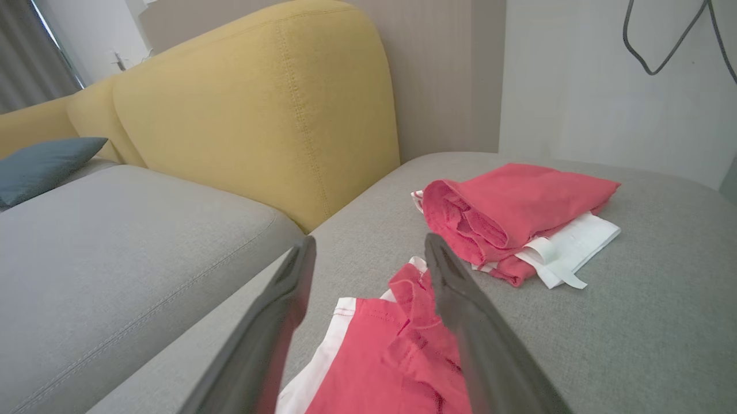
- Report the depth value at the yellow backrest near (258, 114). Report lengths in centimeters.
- 51.0cm
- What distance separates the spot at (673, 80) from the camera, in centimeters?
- 55.9cm
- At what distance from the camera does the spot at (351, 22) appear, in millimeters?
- 521mm
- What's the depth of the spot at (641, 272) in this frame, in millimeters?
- 254mm
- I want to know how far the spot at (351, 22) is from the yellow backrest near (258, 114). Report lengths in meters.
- 0.245m
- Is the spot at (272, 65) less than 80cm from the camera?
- Yes
